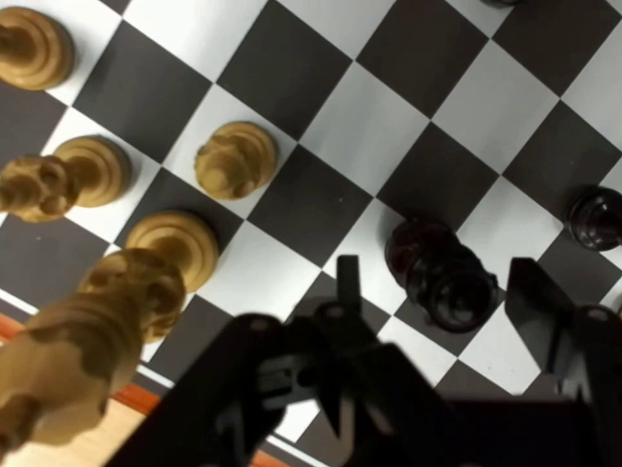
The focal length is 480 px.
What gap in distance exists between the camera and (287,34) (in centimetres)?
18.8

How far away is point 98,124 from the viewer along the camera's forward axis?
7.76 inches

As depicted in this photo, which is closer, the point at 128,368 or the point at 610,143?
the point at 128,368

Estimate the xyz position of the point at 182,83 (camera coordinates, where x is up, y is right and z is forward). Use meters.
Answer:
(0.059, -0.050, 0.193)

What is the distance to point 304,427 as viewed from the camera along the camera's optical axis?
23.4cm

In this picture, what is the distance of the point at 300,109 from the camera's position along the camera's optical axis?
0.640ft

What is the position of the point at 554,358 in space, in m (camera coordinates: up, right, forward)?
(-0.036, 0.070, 0.130)

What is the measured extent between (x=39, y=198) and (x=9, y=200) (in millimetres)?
11

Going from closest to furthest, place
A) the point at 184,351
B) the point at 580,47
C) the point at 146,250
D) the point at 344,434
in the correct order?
the point at 344,434 < the point at 146,250 < the point at 580,47 < the point at 184,351

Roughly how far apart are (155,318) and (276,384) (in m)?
0.051

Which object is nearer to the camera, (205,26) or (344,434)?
(344,434)

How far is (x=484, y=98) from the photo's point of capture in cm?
19.3

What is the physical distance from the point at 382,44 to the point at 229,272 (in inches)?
4.53

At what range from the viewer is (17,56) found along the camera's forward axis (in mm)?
173

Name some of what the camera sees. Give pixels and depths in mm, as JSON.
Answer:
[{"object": "tall pale king", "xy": [66, 351], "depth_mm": 104}]

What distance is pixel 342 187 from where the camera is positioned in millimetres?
203

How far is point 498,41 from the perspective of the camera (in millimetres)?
187

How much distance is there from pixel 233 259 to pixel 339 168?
6.1 cm
